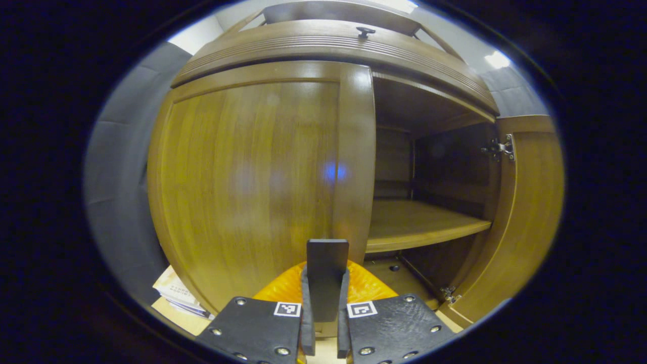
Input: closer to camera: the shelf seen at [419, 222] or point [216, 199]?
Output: Point [216, 199].
